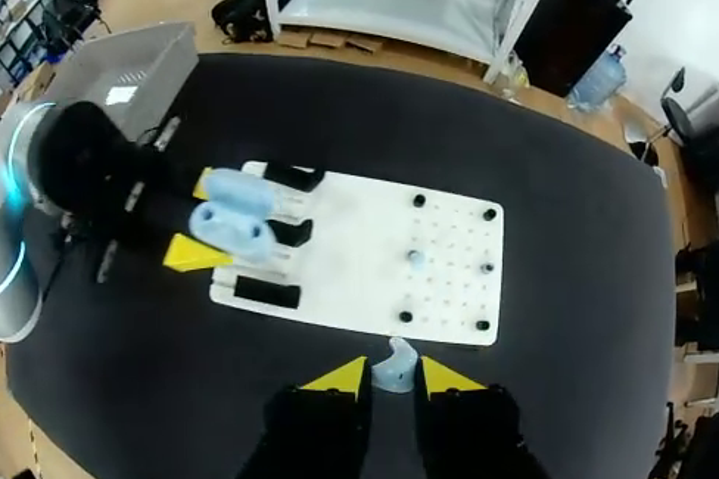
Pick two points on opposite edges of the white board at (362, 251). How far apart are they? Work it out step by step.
Real span ≈ 15.5 cm
Endpoints: (350, 329), (375, 180)
Apparent span = √((375 - 350)² + (329 - 180)²) = 151 px
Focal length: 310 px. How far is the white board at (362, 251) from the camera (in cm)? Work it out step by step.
Depth = focal length · real span / apparent span = 310 · 15.5 / 151 = 31.8 cm
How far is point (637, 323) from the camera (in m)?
0.351
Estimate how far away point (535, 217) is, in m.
0.358
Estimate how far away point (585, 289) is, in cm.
34.8
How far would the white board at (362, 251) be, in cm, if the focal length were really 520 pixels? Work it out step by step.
Depth = focal length · real span / apparent span = 520 · 15.5 / 151 = 53.4 cm
